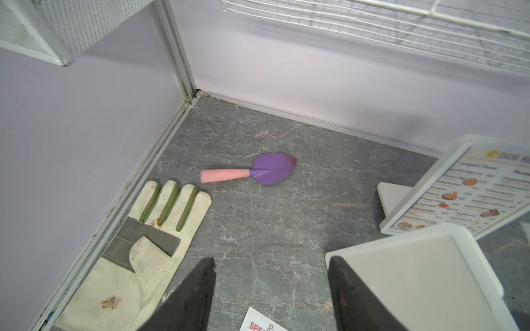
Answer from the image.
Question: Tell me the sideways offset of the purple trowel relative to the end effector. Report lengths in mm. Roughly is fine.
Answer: 18 millimeters right, roughly.

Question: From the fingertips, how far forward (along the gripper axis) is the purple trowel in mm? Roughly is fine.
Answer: Looks like 318 millimeters.

